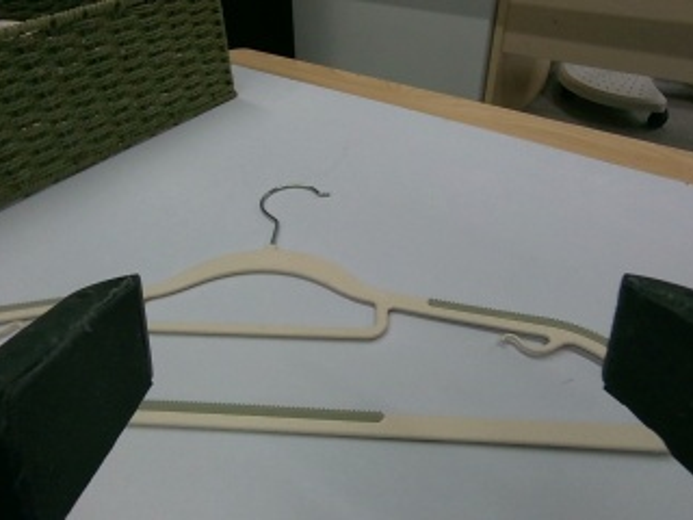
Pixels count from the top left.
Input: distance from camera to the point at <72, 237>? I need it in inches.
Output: 13.2 in.
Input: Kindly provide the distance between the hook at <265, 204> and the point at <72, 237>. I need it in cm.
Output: 14.2 cm.
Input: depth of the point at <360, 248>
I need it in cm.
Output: 31.4 cm.
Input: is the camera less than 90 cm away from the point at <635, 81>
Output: Nope.
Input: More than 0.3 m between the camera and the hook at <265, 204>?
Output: Yep.
